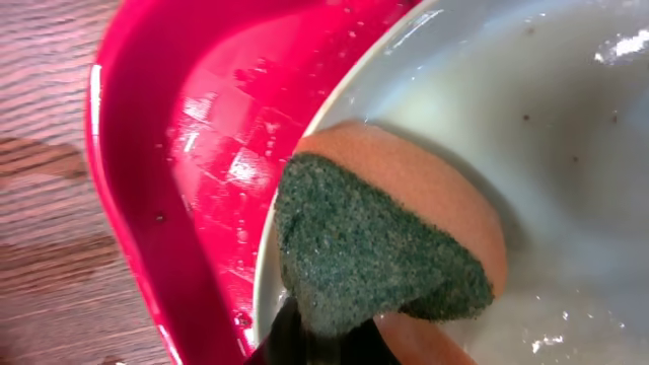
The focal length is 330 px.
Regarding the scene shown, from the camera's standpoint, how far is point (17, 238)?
10.5 cm

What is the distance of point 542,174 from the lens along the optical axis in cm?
9.2

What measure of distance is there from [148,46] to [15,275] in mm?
93

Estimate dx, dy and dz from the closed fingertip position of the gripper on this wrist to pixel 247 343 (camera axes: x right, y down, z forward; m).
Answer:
(-0.025, 0.019, 0.013)

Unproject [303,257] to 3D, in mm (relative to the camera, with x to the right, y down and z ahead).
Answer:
(-5, 17, 74)

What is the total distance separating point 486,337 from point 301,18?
108mm

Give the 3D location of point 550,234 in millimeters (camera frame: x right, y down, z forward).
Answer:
(66, 15, 96)

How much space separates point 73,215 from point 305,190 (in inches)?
3.11

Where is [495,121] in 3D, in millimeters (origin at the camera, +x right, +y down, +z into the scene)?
(46, -17, 89)

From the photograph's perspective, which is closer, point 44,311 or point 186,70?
point 186,70

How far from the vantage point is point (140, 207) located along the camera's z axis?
0.086 meters

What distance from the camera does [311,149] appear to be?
79 mm

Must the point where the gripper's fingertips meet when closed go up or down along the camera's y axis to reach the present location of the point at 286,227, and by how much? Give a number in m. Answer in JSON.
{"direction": "up", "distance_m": 0.023}

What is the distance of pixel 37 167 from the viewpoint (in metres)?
0.099

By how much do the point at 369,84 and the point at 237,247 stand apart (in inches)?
2.41

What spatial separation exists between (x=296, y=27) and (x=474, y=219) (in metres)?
0.068

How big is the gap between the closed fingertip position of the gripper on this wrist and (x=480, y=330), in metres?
0.050

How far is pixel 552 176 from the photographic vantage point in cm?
9.2

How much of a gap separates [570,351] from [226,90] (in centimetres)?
13.1

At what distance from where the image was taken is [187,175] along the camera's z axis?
0.312ft

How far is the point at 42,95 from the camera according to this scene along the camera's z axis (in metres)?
0.094

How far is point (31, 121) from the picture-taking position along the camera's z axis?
9.6 cm

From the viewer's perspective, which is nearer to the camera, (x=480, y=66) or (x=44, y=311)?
(x=480, y=66)

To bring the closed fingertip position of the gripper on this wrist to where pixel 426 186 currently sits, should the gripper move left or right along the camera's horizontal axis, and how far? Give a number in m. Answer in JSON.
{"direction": "right", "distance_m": 0.026}
